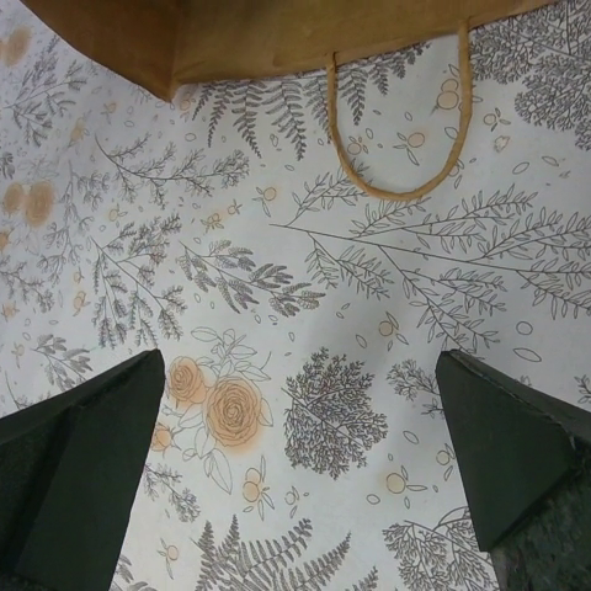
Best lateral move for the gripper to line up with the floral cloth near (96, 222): left.
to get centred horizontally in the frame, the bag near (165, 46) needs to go right.
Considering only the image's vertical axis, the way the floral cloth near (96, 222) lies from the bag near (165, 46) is down.
